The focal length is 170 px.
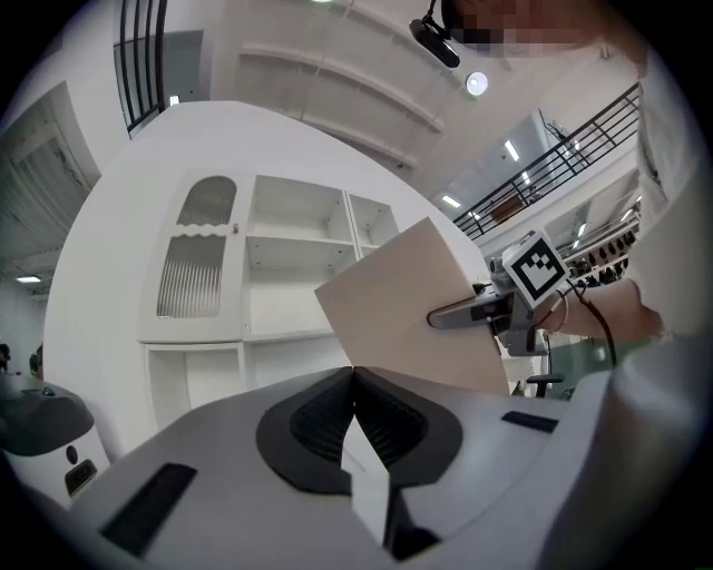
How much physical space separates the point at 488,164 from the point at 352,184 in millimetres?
5497

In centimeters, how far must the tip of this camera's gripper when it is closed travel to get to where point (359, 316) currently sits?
15.6

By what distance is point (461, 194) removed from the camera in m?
4.245

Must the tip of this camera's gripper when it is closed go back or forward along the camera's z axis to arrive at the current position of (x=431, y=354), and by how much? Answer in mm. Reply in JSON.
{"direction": "forward", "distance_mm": 119}

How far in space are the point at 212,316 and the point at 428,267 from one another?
1.546ft

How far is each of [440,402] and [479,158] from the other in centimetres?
614.0

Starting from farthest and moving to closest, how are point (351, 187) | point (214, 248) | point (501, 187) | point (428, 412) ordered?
point (501, 187)
point (351, 187)
point (214, 248)
point (428, 412)

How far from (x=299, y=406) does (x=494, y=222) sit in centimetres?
504.8

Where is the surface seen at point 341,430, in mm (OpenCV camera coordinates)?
(-9, 94, 88)

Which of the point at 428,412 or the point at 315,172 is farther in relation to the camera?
the point at 315,172

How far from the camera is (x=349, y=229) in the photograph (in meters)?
0.644

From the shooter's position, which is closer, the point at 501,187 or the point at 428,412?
the point at 428,412

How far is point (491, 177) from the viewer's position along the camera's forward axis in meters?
3.836

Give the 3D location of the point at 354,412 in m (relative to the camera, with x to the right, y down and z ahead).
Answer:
(-0.001, 0.090, 0.102)

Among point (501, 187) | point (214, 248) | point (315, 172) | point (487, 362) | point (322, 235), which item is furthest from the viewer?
point (501, 187)

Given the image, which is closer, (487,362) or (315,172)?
(487,362)

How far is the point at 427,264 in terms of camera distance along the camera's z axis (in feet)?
0.736

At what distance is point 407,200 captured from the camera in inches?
56.51

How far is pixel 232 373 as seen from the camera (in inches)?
18.29

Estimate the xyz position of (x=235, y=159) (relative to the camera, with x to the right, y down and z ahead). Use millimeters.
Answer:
(-698, -730, 715)

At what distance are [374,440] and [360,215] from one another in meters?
0.902

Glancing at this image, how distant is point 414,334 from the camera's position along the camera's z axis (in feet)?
0.776

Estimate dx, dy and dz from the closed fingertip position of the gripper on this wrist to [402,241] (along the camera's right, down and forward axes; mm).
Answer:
(59, -117, 124)

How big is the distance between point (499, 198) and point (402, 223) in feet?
13.237

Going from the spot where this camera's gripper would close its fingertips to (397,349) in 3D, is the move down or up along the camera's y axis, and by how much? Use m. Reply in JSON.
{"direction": "down", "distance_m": 0.046}

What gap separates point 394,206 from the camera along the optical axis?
1287 millimetres

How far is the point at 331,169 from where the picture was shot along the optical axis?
3.533ft
